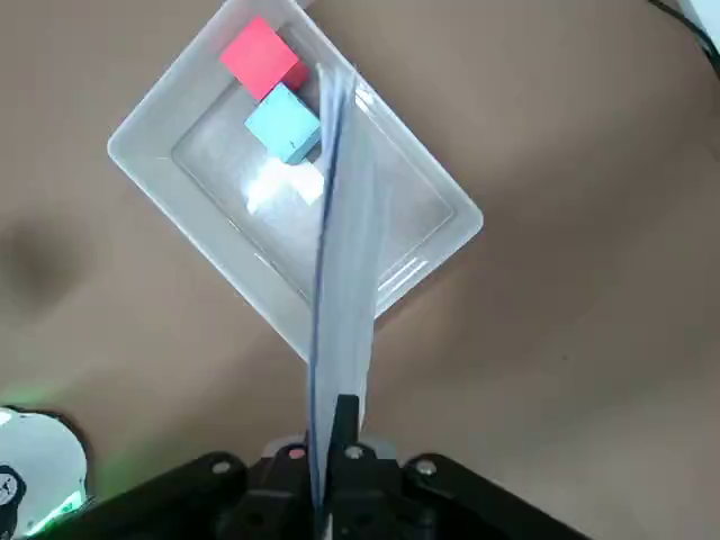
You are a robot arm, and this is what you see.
- How far away from the viewer does the surface at 323,433 sit in cm? Use a full sentence.
- The depth of the surface at 323,433 is 12.4 cm.
- Which is closest to the camera between the surface at 57,430 and the surface at 657,78? Use a full sentence.
- In this photo, of the surface at 57,430 and the surface at 657,78, the one closer to the camera is the surface at 657,78.
- For the surface at 487,64 and the surface at 370,402, whose distance to the camera is larger? Use a full sentence.
- For the surface at 487,64 versus the surface at 370,402, the deeper object is the surface at 370,402.
- Where along the depth axis is the surface at 699,164, counting from the camera in cm? Use a full sentence.
- In camera coordinates, the surface at 699,164 has a depth of 48.9 cm.
- How far is it from the surface at 370,402 over to the surface at 694,254 in cm? Use a full sentence.
- The vector from the surface at 370,402 to the surface at 694,254 has a length of 43.4 cm.
- how far away is the surface at 694,254 from the camera in this shot
Report lengths in cm. Use a full sentence.
- From the lens, the surface at 694,254 is about 50.9 cm away.
